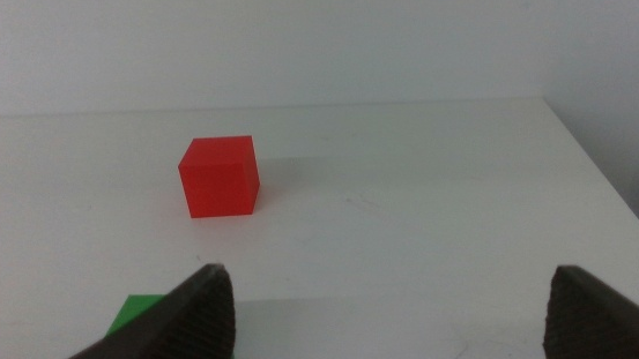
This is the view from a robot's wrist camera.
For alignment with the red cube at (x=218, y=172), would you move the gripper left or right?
left
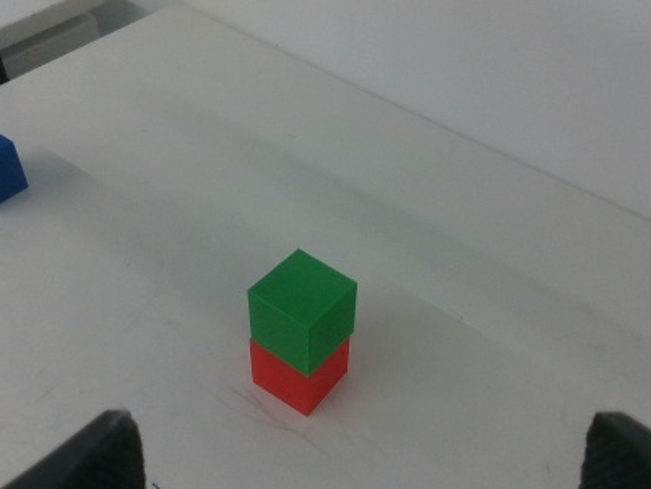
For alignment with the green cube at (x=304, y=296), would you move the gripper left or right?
left
